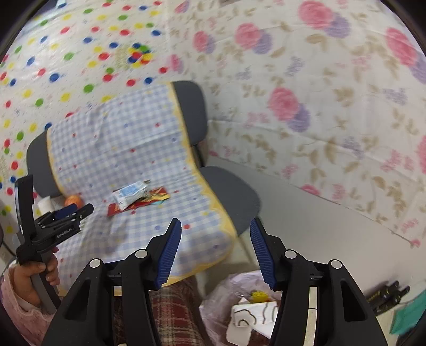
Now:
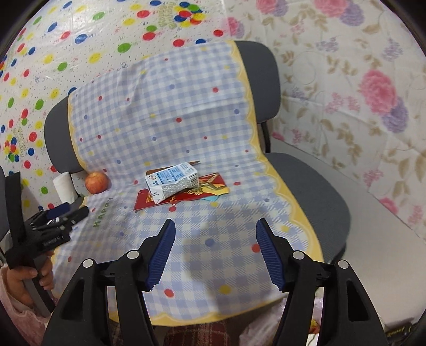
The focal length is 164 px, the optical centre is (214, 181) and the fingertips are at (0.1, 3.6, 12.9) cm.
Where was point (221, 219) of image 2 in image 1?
[164, 214]
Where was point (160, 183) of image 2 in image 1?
[123, 195]
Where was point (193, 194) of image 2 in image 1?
[146, 202]
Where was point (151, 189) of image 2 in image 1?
[118, 200]
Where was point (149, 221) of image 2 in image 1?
[118, 222]
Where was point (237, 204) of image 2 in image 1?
[175, 204]
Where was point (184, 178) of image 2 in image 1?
[139, 191]
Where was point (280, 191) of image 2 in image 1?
[205, 192]
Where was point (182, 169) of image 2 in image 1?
[137, 185]
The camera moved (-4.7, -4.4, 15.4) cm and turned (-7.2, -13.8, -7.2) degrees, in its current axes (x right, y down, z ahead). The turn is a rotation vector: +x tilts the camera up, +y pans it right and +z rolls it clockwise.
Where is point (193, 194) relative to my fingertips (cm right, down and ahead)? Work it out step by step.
In image 1: (146, 202)
Lens distortion: small
Corrected for the turn = (146, 202) rotated by (7.2, 13.8, 7.2) degrees = (188, 175)
Shift in y = 175 − 194 = -19 px
Pixels from centre = 175 − 181 = -6 px
Depth = (focal length × move down − pixels from centre × move ahead) ÷ shift = (164 × (-4.4) − (-6) × 15.4) ÷ (-19) = (-721.6 − (-92.4)) ÷ (-19) = -629.2 ÷ (-19) = 33.1 cm
Right of the camera ≈ -4.4 cm
Down from the camera ≈ 2.8 cm
Offset = (right, down, depth) − fingertips = (-4.4, 2.8, 33.1) − (0.1, 3.6, 12.9) = (-4.5, -0.8, 20.2) cm
Between the fingers? no
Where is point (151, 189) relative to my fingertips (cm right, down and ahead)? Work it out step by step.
In image 1: (118, 200)
Lens distortion: large, but it has little effect on this depth
Corrected for the turn = (118, 200) rotated by (7.2, 13.8, 7.2) degrees = (165, 170)
Shift in y = 170 − 189 = -19 px
Pixels from centre = 170 − 181 = -11 px
Depth = (focal length × move down − pixels from centre × move ahead) ÷ shift = (164 × (-4.4) − (-11) × 15.4) ÷ (-19) = (-721.6 − (-169.4)) ÷ (-19) = -552.2 ÷ (-19) = 29.1 cm
Right of the camera ≈ -11.8 cm
Down from the camera ≈ 1.6 cm
Offset = (right, down, depth) − fingertips = (-11.8, 1.6, 29.1) − (0.1, 3.6, 12.9) = (-11.9, -2.0, 16.2) cm
Between the fingers? no
